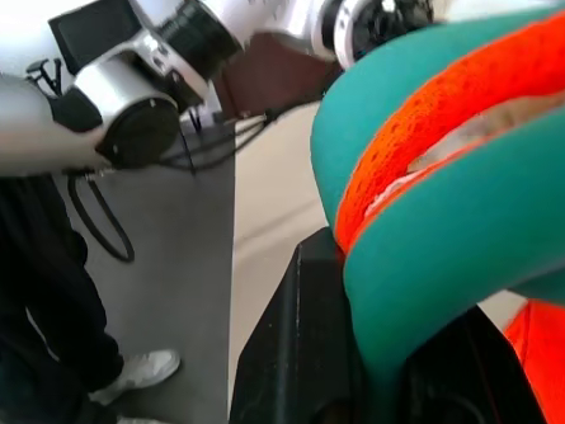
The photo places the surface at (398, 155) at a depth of 6.4 centimeters.
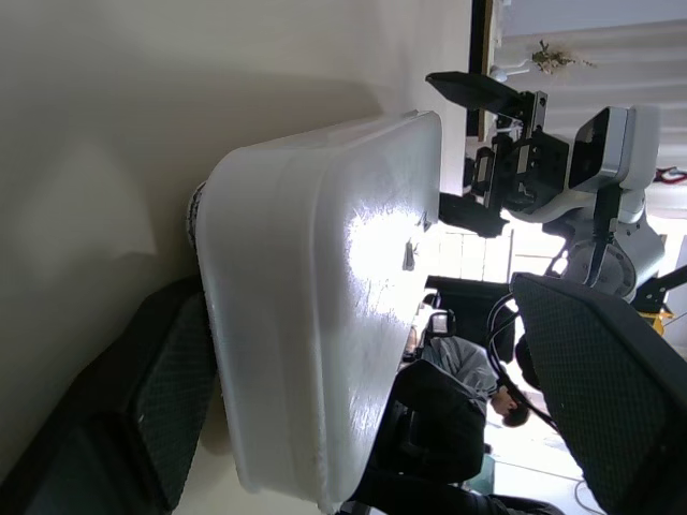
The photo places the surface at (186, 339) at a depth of 7.1 centimeters.
